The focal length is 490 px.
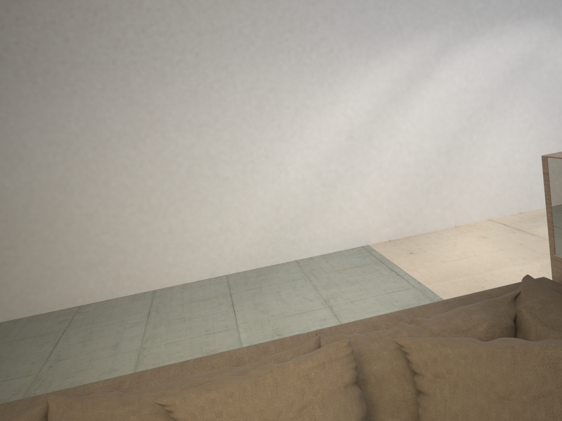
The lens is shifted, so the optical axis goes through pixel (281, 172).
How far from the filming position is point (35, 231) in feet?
12.2

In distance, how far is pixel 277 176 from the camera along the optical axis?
13.1 feet

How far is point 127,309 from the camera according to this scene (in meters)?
3.58

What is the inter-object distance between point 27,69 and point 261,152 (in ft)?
6.08

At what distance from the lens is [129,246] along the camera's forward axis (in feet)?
12.6

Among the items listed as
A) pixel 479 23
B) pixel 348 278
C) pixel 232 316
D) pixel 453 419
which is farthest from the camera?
pixel 479 23

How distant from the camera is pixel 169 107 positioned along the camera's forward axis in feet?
12.4

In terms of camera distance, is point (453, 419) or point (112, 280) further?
point (112, 280)

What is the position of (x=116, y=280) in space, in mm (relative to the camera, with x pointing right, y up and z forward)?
(-1311, -864, 3857)

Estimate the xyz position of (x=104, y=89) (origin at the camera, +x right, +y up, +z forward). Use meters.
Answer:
(-1.34, 0.63, 3.69)

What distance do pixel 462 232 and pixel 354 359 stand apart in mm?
3281

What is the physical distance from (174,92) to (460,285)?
97.8 inches

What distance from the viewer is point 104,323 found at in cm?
338

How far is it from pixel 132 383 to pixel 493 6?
4128 millimetres

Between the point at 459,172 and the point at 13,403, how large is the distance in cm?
380

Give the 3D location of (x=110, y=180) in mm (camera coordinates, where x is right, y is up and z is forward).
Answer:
(-1323, -60, 3768)

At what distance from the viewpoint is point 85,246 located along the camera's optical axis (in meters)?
3.79

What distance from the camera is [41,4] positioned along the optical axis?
355cm

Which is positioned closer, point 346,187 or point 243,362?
point 243,362

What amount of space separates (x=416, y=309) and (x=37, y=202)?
3.19m

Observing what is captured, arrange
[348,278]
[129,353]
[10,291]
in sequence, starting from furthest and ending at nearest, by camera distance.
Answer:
[10,291] → [348,278] → [129,353]

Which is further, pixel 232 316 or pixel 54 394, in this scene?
pixel 232 316

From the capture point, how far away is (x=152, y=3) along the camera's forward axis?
368 cm
